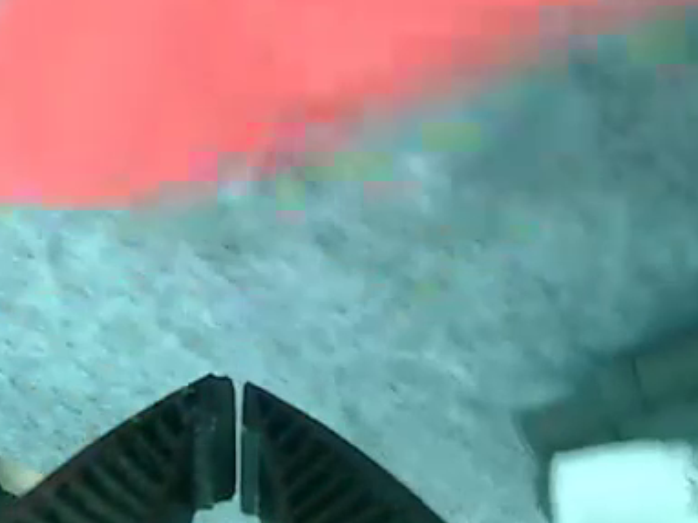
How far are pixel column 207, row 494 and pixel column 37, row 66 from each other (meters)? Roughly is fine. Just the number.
0.09
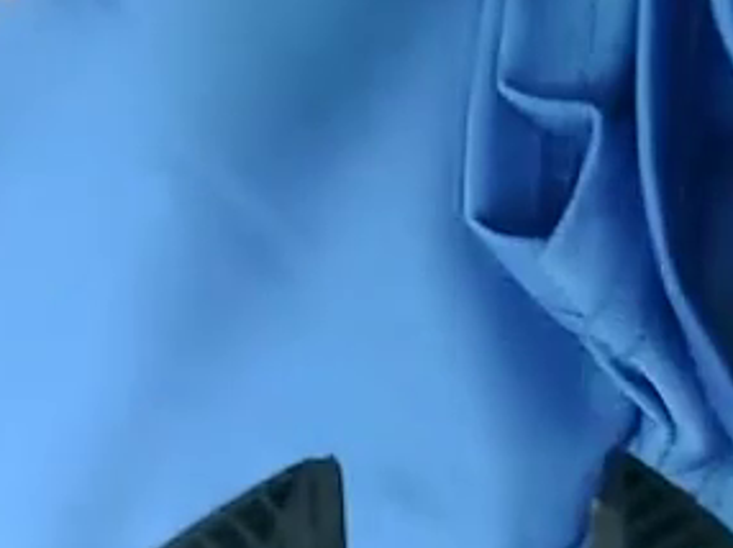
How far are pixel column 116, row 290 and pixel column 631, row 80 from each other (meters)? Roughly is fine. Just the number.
0.08
